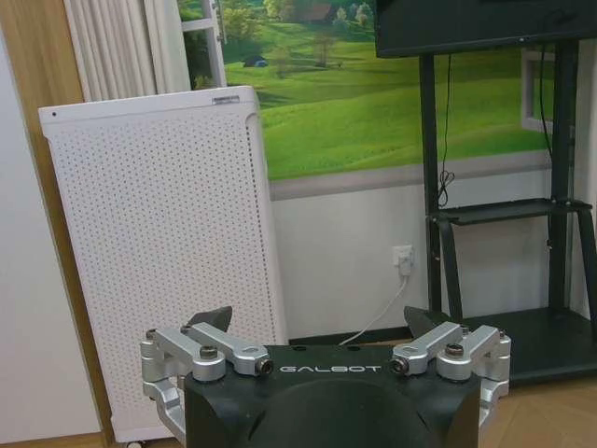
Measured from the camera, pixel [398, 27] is 117.0 cm away.
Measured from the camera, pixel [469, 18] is 117.9 cm away.
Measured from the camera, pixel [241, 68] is 143.0 cm away.
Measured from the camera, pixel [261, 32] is 140.6 cm away.
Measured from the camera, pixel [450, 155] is 151.6 cm away.
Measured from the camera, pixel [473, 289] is 163.9 cm away.
